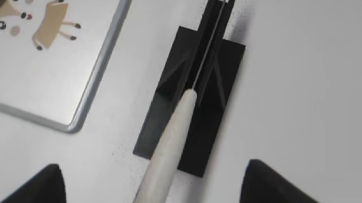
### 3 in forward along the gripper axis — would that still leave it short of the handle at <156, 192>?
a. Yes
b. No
b. No

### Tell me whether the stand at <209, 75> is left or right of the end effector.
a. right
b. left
a. right

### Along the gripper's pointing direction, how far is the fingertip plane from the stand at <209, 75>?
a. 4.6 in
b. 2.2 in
a. 4.6 in

